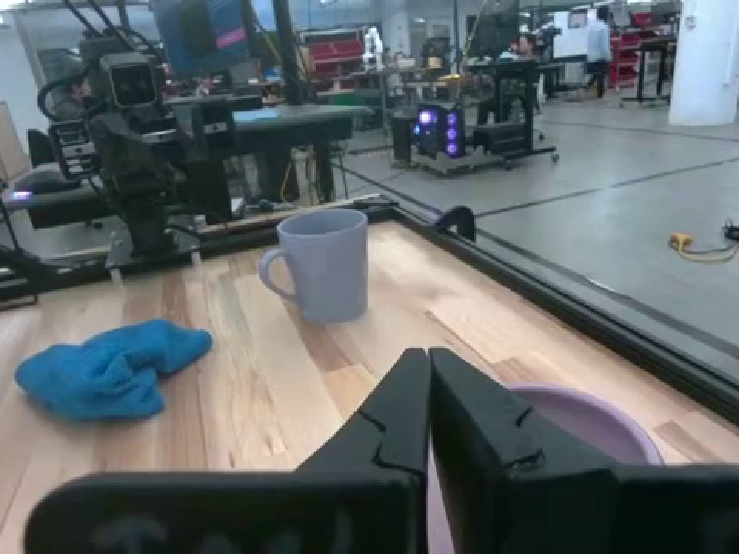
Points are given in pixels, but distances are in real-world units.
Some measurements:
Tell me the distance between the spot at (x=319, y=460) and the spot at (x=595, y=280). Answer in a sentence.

My estimate is 273.1 cm.

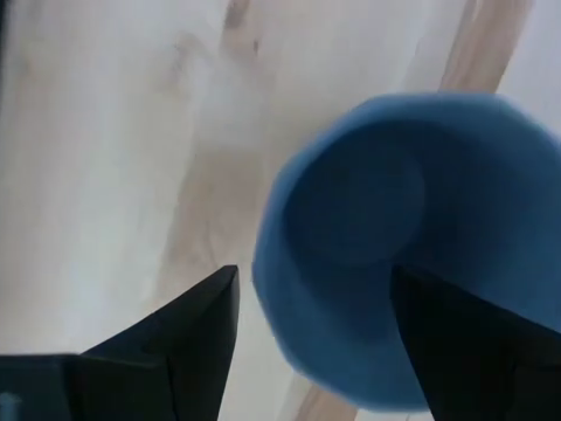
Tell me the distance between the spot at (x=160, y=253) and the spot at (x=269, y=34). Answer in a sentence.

My estimate is 12.2 cm.

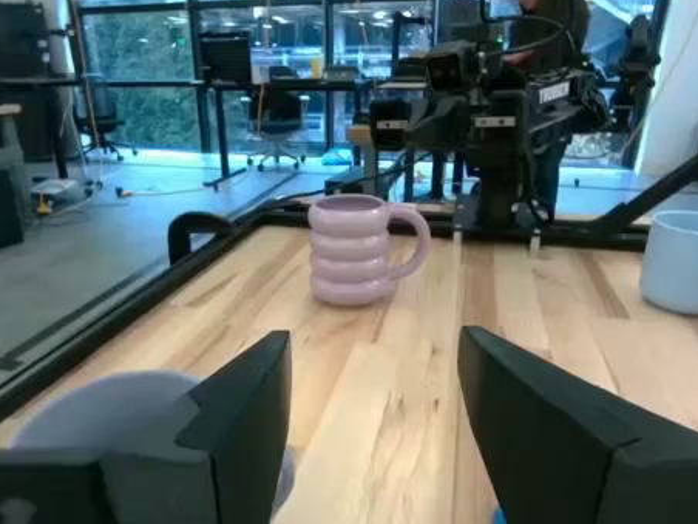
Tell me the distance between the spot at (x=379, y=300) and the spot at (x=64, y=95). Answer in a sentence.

My estimate is 396.8 cm.

